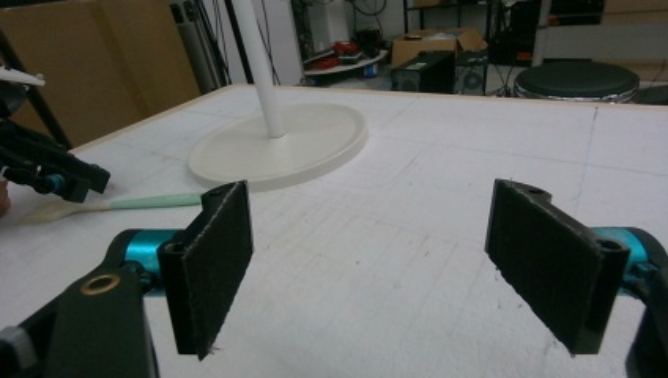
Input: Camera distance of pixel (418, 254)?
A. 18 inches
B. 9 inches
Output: B. 9 inches
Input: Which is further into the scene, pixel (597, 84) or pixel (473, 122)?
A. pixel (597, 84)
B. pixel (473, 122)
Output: A. pixel (597, 84)
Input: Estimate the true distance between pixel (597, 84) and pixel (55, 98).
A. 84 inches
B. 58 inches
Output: A. 84 inches
